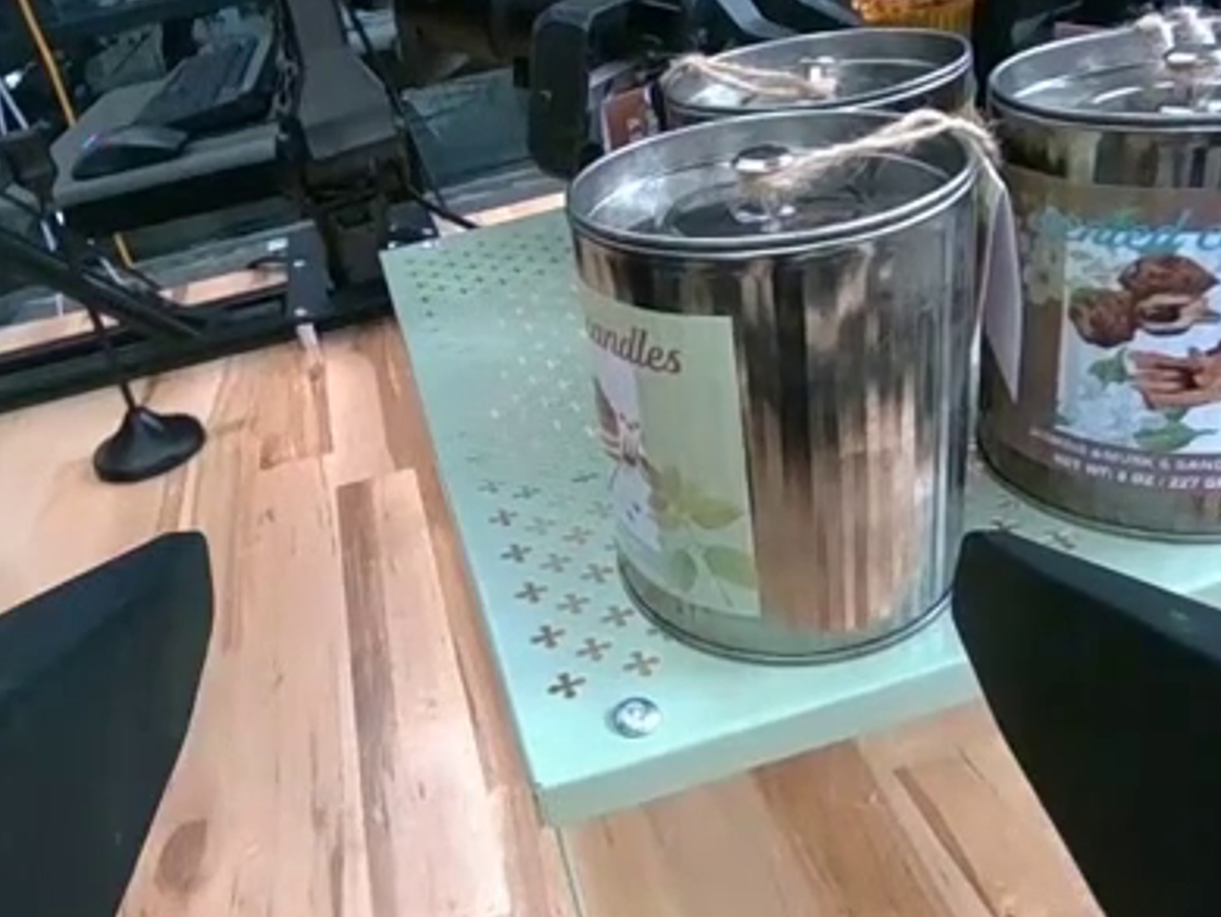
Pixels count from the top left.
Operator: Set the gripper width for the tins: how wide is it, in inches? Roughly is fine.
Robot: 3
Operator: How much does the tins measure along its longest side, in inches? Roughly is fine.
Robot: 4
